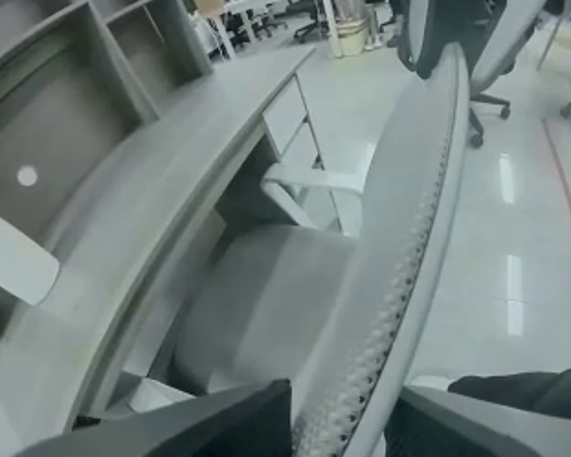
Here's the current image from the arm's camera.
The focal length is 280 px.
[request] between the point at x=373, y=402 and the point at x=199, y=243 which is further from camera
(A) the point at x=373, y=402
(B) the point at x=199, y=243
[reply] B
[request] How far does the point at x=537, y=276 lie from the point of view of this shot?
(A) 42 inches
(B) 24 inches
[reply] B
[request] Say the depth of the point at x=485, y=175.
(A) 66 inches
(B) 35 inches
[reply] B
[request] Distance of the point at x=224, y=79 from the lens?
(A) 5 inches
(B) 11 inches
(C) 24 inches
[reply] C
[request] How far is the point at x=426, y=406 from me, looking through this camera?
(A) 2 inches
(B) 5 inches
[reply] A
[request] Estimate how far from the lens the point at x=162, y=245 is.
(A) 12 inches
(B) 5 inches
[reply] A
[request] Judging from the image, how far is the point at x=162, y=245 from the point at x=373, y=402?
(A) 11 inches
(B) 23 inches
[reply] A
